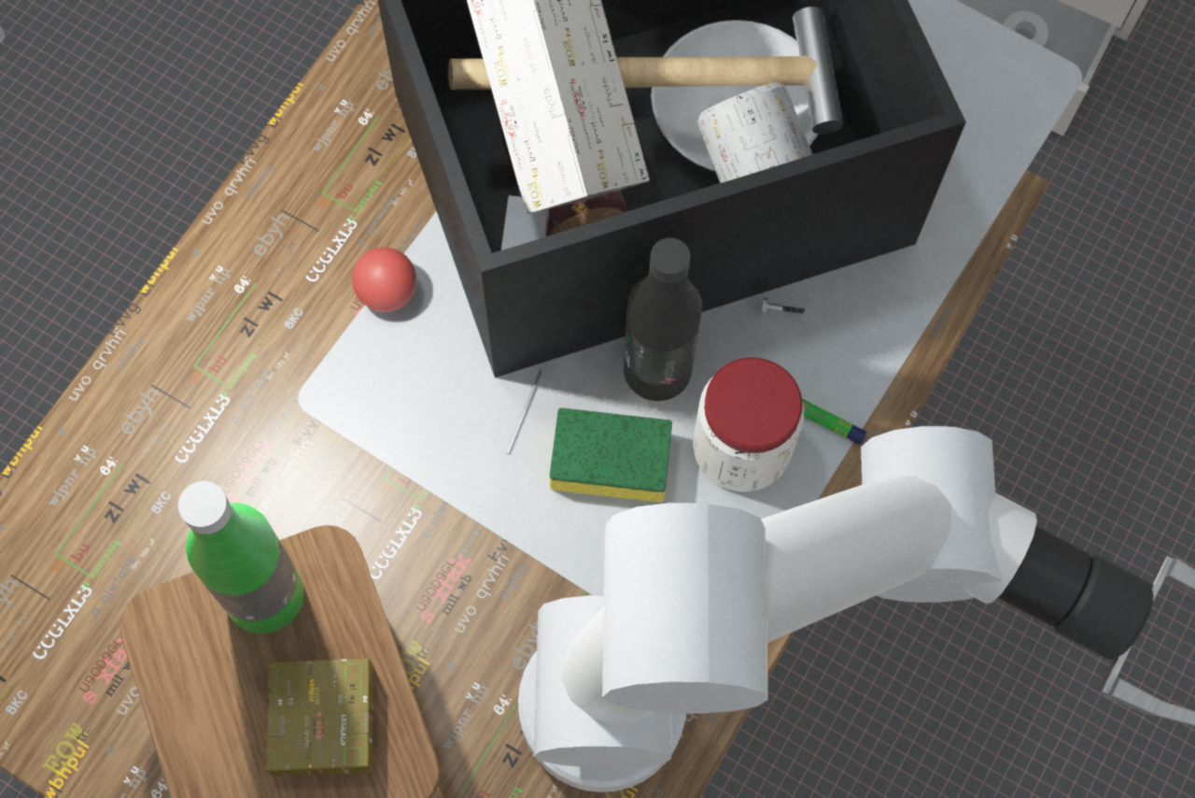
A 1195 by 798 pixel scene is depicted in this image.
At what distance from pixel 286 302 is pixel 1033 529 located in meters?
0.675

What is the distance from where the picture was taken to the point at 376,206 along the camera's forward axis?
5.184ft

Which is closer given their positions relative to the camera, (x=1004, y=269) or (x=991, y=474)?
(x=991, y=474)

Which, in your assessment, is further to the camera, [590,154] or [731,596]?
[590,154]

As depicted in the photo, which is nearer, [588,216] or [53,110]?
[588,216]

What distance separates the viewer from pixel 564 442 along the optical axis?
1.464 metres

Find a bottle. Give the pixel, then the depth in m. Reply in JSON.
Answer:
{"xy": [662, 325], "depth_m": 1.373}

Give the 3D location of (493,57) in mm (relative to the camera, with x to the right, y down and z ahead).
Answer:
(-84, -274, 1397)

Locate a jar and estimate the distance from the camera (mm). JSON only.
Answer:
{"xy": [748, 424], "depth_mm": 1391}

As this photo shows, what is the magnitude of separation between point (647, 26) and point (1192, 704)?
115.8 cm

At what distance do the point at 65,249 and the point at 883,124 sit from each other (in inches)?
52.02

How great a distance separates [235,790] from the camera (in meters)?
1.263

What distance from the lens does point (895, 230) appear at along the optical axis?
1523mm

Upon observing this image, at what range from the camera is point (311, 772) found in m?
1.256

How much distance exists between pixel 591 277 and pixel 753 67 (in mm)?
253

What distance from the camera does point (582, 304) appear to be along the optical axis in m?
1.437

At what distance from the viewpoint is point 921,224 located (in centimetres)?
153.2

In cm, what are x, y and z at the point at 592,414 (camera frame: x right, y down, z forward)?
(-0.4, 1.3, 147.3)

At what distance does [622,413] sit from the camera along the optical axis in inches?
59.48
